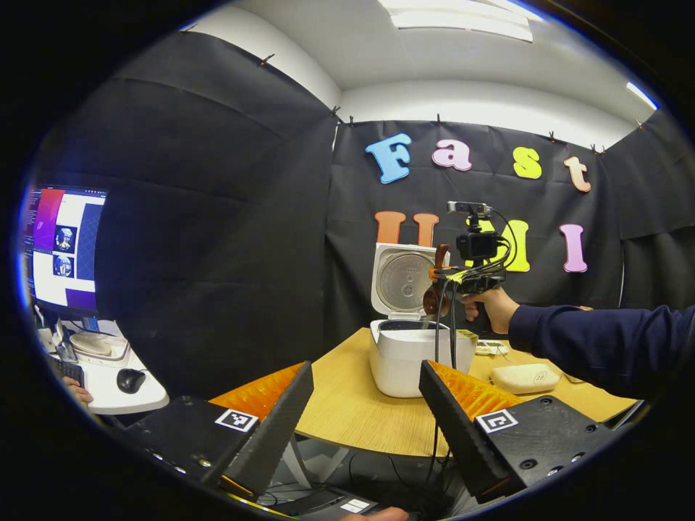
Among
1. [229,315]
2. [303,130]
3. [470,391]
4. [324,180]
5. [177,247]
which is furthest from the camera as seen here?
[324,180]

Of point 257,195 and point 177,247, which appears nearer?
point 177,247

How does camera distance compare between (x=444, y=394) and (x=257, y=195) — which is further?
(x=257, y=195)

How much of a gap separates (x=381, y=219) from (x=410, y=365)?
0.965 m

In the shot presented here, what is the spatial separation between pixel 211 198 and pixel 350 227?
76.0 cm

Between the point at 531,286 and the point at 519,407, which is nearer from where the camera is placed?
the point at 519,407

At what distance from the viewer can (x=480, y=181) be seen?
105.7 centimetres

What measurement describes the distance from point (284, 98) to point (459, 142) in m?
1.040

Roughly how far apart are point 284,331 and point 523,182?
1.552 metres

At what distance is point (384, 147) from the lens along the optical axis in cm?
125.1

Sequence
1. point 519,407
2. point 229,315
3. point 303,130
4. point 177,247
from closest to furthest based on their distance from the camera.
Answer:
point 519,407
point 177,247
point 229,315
point 303,130

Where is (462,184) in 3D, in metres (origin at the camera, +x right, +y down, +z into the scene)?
(0.622, -0.488, 1.099)

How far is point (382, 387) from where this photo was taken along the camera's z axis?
418 mm

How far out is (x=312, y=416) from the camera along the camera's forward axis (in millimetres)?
340

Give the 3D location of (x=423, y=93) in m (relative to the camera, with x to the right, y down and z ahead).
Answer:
(0.522, -1.469, 1.258)

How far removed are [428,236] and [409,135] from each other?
74.8cm

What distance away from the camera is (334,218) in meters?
1.300

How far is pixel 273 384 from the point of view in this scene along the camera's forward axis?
0.357 feet

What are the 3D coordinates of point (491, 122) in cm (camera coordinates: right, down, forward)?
(92.7, -108.1, 106.5)

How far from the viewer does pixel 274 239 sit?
3.260 feet

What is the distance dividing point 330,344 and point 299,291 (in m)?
0.412

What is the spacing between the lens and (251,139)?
0.796 m

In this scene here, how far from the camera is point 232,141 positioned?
722mm
